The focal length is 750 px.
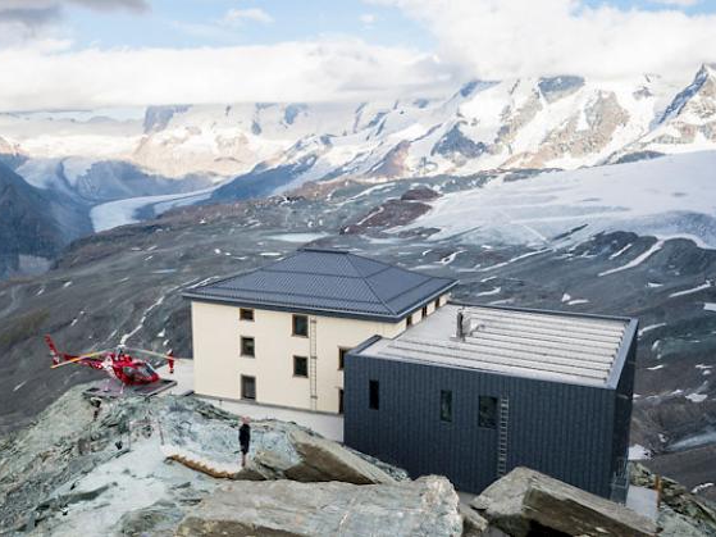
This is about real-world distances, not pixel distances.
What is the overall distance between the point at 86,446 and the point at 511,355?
51.6 feet

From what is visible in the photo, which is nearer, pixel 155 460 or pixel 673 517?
pixel 155 460

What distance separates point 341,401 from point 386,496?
726 inches

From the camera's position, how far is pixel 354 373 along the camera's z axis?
91.2ft

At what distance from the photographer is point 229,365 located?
34110mm

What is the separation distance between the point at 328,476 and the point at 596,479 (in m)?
12.2

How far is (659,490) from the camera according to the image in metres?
28.4

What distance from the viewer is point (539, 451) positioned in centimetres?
2523

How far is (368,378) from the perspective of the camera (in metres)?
27.6

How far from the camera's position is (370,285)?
109 feet

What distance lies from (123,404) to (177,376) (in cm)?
969

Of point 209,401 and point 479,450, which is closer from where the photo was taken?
point 479,450

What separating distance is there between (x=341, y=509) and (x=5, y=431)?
186 ft

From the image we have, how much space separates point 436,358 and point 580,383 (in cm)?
589

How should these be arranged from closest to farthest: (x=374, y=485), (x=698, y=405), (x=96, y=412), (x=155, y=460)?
(x=374, y=485) → (x=155, y=460) → (x=96, y=412) → (x=698, y=405)

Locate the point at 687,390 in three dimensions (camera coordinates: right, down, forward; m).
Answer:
(26.63, 9.86, 61.35)

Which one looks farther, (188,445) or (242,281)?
(242,281)

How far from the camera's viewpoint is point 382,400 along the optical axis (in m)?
27.4

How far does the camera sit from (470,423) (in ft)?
85.6

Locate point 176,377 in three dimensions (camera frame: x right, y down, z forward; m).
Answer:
(-9.15, 5.49, 37.64)

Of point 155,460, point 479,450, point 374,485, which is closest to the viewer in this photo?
point 374,485

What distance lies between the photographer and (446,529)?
13032 mm

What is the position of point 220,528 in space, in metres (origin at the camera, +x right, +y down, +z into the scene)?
(-2.34, 4.44, 12.79)
